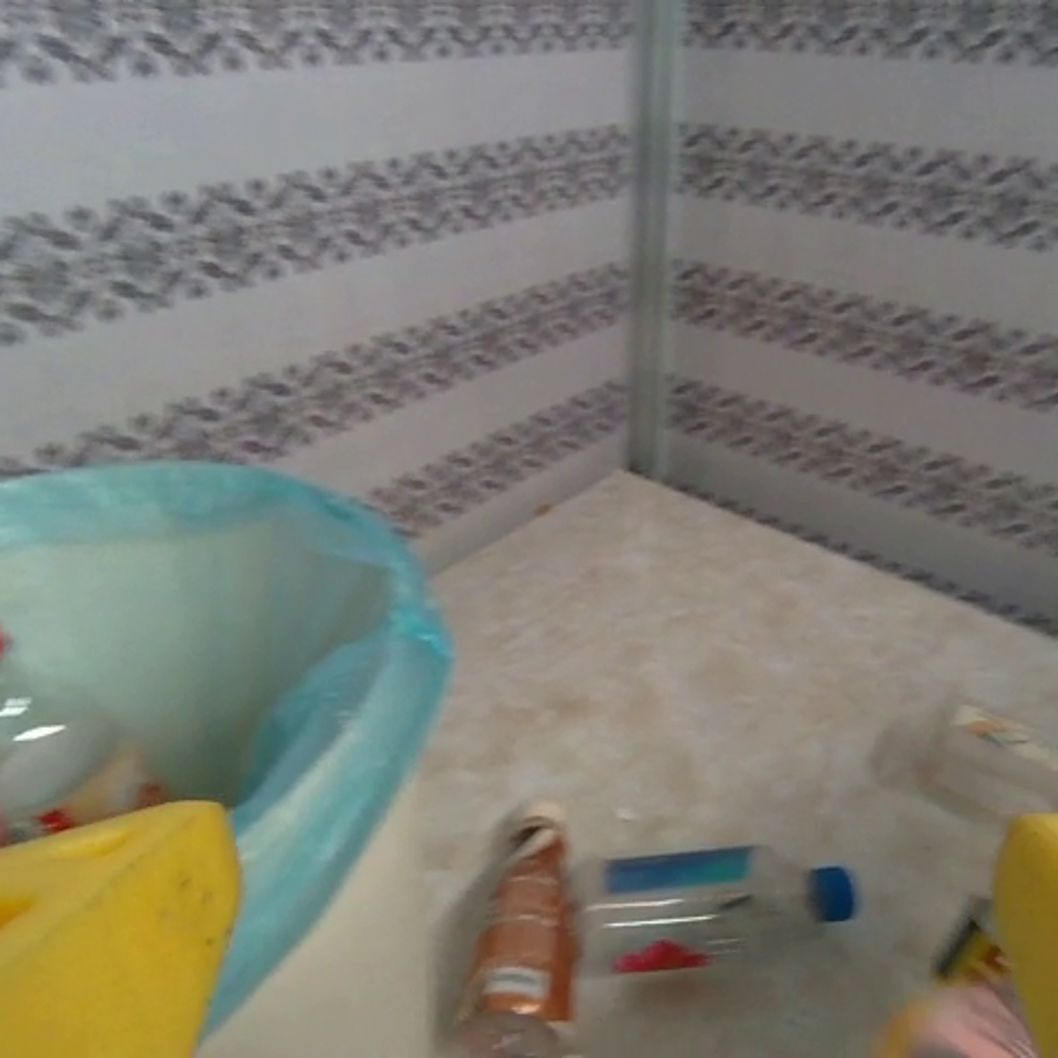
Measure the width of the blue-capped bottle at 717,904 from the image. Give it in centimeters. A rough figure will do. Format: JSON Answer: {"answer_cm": 6}
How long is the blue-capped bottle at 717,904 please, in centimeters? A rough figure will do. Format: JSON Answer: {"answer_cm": 16}
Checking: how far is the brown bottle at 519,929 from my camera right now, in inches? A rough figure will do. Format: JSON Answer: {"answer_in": 18}
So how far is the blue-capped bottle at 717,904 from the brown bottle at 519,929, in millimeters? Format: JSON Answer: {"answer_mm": 120}
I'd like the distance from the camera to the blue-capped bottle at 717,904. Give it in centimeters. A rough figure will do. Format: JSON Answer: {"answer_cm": 50}
